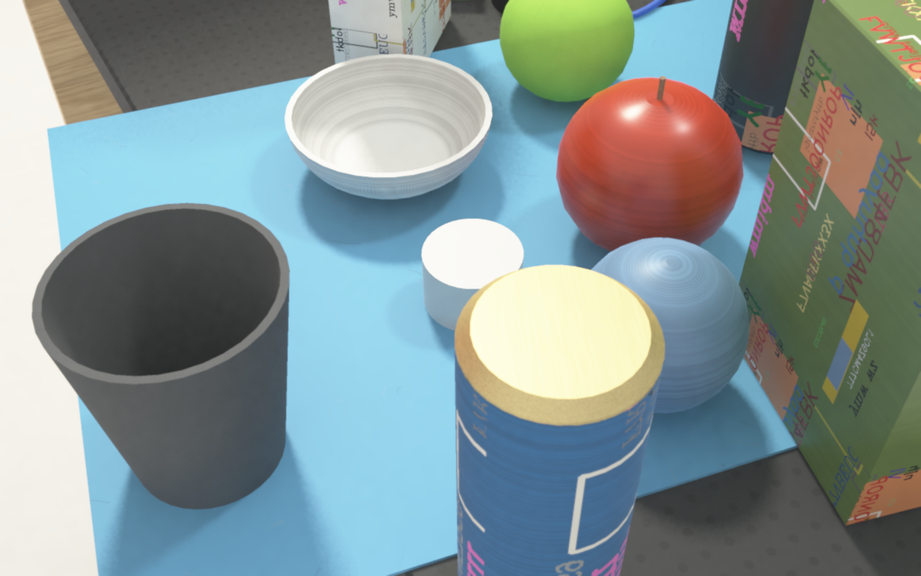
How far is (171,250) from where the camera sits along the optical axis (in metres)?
0.37

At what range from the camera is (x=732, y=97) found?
0.51 meters

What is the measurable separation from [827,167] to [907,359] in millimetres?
68

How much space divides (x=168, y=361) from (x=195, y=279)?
3.9 cm

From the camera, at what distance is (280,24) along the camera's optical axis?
0.61m

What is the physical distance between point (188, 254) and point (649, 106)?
194 mm

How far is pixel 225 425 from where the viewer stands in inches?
13.29

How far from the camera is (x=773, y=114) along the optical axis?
0.50 metres

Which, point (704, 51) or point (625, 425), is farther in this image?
point (704, 51)

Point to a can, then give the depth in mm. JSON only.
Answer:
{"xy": [551, 421], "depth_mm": 242}

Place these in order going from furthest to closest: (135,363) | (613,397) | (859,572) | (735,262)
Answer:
(735,262)
(135,363)
(859,572)
(613,397)

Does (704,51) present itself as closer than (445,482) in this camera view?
No

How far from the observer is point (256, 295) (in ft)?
1.22

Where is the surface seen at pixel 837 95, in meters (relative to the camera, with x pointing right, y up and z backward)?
(0.118, 0.060, -0.323)

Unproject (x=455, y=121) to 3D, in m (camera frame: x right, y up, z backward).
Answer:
(-0.003, 0.084, -0.521)

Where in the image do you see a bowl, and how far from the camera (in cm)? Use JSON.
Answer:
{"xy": [388, 124], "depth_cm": 53.2}

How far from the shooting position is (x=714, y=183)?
42.1 centimetres

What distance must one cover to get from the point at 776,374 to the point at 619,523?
0.14 metres

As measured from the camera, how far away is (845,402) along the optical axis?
35.4cm
